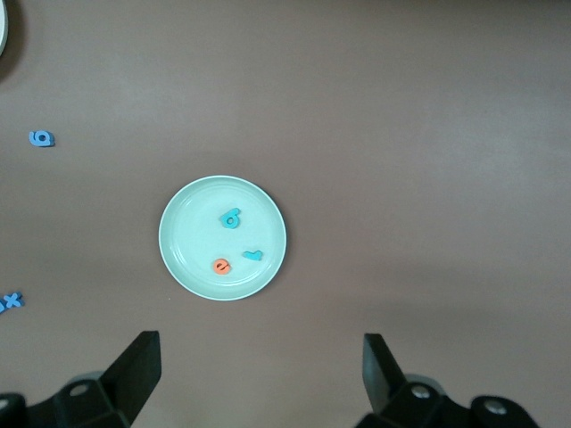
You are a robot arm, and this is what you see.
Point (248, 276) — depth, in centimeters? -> Maybe 56.0 cm.
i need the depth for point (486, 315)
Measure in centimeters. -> It's about 56.8 cm away.
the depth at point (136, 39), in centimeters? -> The camera is 52.1 cm from point (136, 39).
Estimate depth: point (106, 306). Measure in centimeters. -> It's about 58.3 cm away.
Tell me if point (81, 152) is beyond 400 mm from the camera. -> yes
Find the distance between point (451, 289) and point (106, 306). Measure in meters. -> Around 0.577 m.
